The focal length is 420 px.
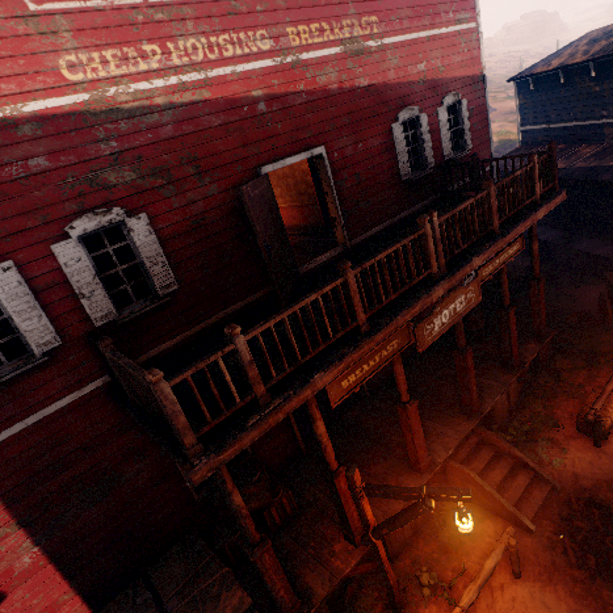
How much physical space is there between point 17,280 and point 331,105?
22.6 feet

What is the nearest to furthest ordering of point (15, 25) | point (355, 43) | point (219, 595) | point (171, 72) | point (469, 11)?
point (15, 25) < point (219, 595) < point (171, 72) < point (355, 43) < point (469, 11)

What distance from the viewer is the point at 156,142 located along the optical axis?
714 cm

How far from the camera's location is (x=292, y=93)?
8622mm

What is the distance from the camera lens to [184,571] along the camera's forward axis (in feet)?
23.0

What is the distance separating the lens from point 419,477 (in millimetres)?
8284

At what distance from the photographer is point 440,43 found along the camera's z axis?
1129 cm

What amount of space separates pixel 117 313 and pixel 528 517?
8.32 meters

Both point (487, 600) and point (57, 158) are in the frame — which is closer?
point (57, 158)

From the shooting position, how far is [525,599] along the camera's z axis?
6622mm

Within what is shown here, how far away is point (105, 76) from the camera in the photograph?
6.57 meters

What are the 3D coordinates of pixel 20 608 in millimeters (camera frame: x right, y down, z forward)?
(-4501, 4774, 6661)

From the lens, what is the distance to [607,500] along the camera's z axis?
7.68 m

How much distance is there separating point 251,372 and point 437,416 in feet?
20.4

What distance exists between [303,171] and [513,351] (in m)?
7.25

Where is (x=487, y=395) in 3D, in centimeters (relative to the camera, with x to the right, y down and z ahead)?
(435, 214, 981)

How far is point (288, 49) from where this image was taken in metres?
8.47

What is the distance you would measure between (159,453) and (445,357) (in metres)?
7.85

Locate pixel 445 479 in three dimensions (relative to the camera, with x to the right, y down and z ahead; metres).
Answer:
(3.02, 3.75, 8.84)

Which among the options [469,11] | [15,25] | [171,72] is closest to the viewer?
[15,25]

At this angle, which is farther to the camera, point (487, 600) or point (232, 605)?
point (487, 600)

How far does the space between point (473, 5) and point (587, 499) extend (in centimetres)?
1294

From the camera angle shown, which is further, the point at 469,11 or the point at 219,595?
the point at 469,11
